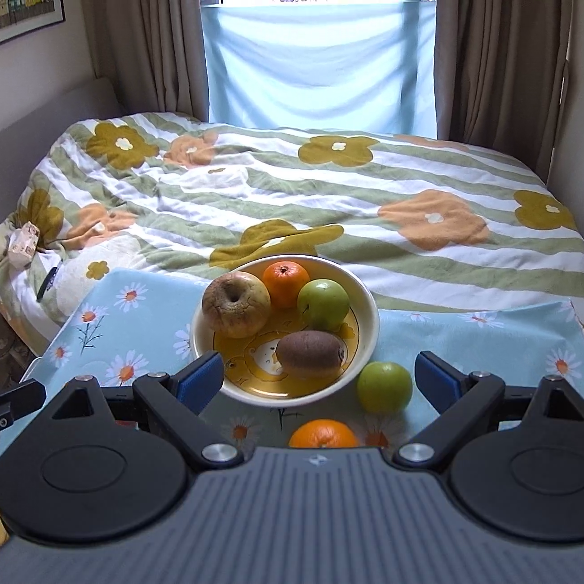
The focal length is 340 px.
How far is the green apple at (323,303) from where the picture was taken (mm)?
About 344 millimetres from the camera.
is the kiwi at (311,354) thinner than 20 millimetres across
nope
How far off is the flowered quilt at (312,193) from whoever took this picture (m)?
That's 0.941 metres.
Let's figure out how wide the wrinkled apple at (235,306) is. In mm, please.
72 millimetres, roughly.
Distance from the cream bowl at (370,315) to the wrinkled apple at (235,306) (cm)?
Just about 14.0 centimetres.
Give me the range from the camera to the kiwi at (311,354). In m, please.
Estimated at 0.311 metres.
